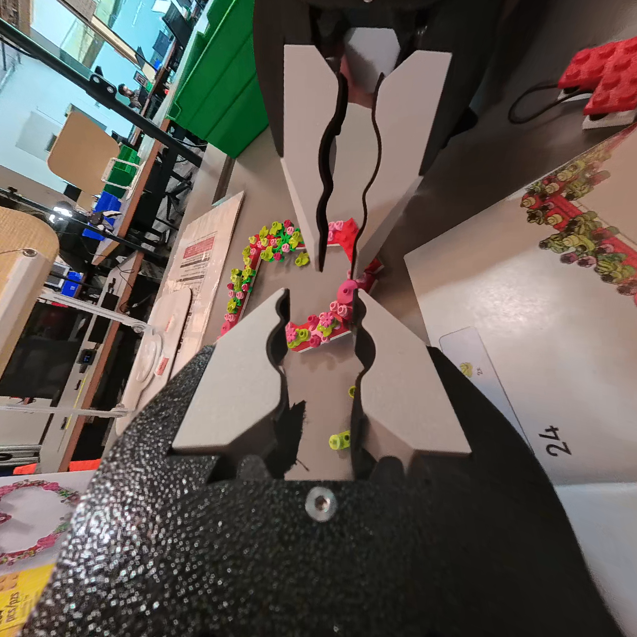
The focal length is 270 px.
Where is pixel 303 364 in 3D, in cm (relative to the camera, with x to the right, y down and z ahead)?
(-1.1, 3.4, 19.8)

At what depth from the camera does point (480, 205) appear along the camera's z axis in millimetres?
144

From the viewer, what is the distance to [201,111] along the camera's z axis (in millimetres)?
366

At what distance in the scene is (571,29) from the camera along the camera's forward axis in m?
0.139

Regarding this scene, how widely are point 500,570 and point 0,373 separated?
1.431 ft

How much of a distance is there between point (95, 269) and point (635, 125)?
13.245 ft

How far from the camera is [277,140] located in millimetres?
129

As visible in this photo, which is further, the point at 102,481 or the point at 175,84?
the point at 175,84

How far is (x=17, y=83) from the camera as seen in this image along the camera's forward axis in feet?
15.514

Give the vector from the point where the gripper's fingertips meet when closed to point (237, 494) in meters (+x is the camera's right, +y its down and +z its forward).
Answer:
(-0.016, 0.049, -0.101)

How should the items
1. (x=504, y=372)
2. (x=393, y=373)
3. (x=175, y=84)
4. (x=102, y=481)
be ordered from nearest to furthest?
1. (x=102, y=481)
2. (x=393, y=373)
3. (x=504, y=372)
4. (x=175, y=84)

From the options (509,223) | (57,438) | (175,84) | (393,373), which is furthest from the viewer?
(175,84)

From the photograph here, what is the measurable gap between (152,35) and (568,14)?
24.704 feet

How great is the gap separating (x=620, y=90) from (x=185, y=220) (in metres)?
0.585

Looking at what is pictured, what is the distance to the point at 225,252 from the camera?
13.74 inches

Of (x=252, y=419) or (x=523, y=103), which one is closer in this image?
(x=252, y=419)

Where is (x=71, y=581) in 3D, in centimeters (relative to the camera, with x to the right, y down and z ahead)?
(-4.0, 4.3, 4.3)

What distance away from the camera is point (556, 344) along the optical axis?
0.103 meters

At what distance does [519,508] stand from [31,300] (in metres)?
0.468

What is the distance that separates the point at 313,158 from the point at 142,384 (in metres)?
0.402

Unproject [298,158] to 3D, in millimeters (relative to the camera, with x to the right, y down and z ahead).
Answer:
(-10, -78, 130)

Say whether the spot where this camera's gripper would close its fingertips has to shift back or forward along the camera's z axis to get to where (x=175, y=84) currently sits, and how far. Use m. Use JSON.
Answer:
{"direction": "forward", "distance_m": 1.593}

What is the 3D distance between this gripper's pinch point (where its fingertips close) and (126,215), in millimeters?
1679

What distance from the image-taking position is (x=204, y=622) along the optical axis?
3.7cm

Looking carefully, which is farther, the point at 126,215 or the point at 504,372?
the point at 126,215

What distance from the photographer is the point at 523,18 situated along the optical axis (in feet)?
0.525

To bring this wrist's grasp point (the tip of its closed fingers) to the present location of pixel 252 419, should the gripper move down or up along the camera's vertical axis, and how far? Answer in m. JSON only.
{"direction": "down", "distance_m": 0.041}
